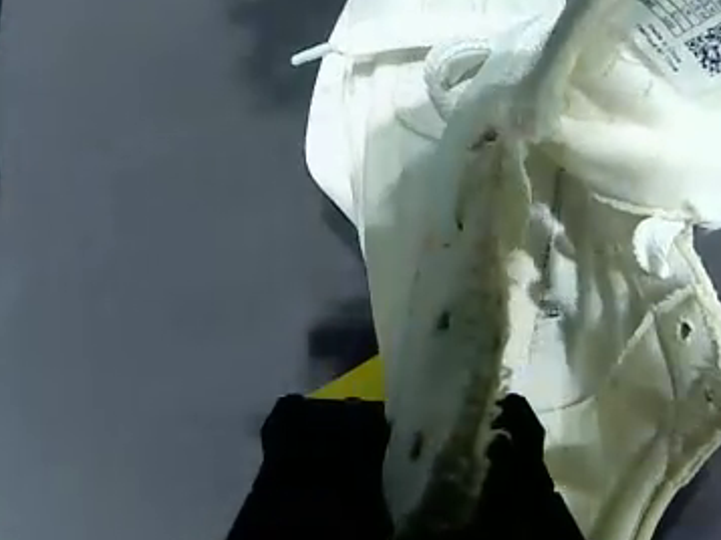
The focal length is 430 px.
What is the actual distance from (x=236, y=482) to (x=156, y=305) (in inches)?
4.38

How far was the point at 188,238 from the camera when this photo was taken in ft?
0.750

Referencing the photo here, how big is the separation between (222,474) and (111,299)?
12.3cm

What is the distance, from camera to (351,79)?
0.670 feet

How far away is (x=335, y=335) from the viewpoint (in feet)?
0.707

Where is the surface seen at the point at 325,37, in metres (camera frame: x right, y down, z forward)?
(-0.024, -0.133, 0.221)

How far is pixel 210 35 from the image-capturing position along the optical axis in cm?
23.3

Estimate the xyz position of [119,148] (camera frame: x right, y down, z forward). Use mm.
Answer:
(-160, -71, 238)

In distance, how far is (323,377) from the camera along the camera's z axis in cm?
21.6

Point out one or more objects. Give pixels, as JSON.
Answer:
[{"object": "shoe", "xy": [458, 184]}]

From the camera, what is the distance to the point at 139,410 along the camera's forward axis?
9.08 inches

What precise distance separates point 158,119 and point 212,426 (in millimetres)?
184

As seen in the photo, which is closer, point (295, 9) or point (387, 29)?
point (387, 29)

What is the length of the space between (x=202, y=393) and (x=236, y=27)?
0.723ft

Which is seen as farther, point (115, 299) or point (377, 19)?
point (115, 299)

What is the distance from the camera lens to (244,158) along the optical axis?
22.5 cm

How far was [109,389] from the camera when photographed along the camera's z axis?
23.4cm
